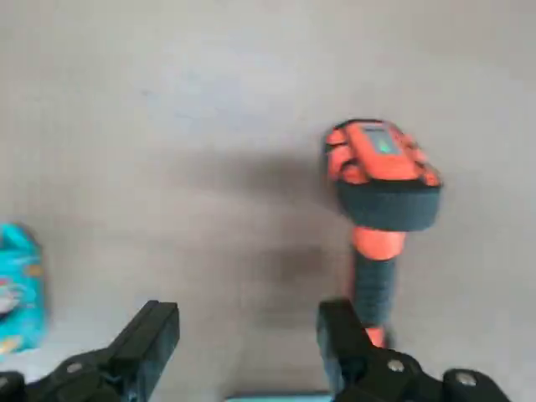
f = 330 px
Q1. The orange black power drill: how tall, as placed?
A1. 92 mm

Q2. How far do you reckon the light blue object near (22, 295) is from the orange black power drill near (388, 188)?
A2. 324 mm

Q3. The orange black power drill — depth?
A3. 193 mm

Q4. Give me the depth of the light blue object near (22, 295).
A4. 290 mm

